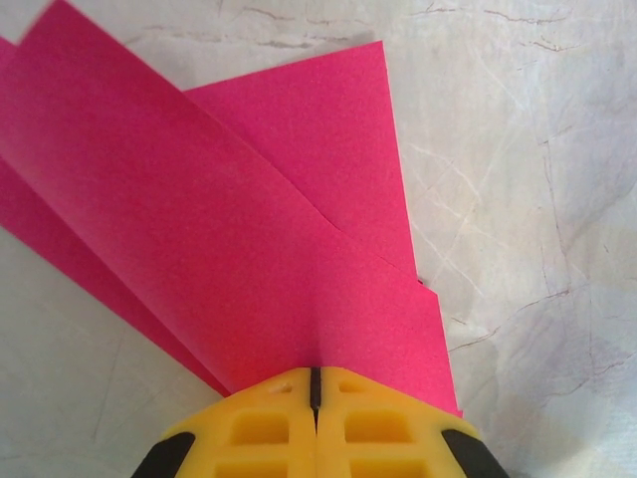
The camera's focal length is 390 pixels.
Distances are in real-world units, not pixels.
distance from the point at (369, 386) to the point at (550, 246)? 8.4 centimeters or so.
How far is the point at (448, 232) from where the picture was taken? That's 10.1 centimeters.
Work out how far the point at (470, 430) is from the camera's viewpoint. Somewhere near 6.3 centimeters.
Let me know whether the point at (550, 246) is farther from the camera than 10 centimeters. Yes.
